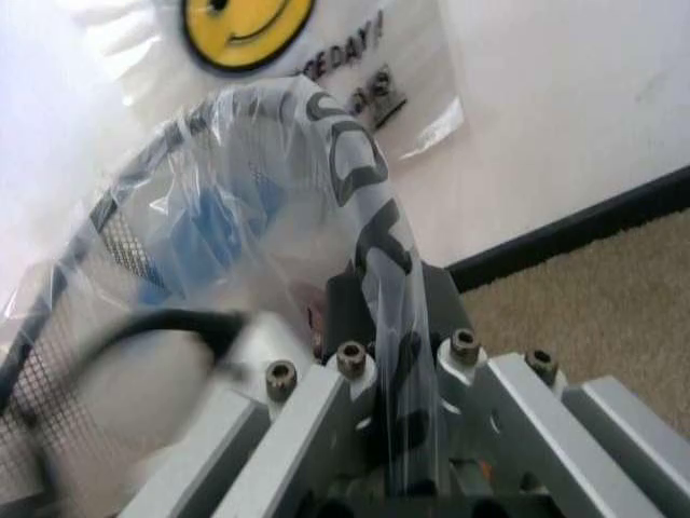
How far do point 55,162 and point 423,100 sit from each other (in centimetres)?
45.0

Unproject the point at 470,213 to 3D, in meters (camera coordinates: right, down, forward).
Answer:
(0.173, -0.048, 0.467)

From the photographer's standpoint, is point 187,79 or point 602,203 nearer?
point 187,79

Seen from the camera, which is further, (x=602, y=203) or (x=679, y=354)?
(x=602, y=203)

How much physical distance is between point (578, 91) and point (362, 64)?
0.237 metres

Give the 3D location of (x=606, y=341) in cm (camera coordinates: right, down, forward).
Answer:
(32.5, 7.4, 42.4)

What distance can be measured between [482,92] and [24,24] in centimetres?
47.0

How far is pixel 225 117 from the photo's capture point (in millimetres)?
158

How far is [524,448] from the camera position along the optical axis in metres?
0.071

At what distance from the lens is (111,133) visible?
412 mm

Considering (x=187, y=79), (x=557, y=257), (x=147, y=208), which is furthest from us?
(x=557, y=257)

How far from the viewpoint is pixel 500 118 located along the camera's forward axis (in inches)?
15.41

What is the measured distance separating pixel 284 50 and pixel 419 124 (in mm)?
152

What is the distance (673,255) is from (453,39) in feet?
1.150

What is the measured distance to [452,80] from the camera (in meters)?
0.363

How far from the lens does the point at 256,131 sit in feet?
0.505

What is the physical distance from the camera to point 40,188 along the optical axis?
46.0cm

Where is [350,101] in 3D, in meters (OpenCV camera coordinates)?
(0.011, -0.122, 0.360)

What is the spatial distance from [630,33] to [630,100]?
61 mm

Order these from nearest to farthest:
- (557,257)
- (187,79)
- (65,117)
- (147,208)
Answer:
(147,208) < (187,79) < (65,117) < (557,257)

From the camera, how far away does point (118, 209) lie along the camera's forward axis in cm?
18.6

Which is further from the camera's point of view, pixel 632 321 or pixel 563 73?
pixel 632 321

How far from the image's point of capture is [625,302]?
0.432 meters
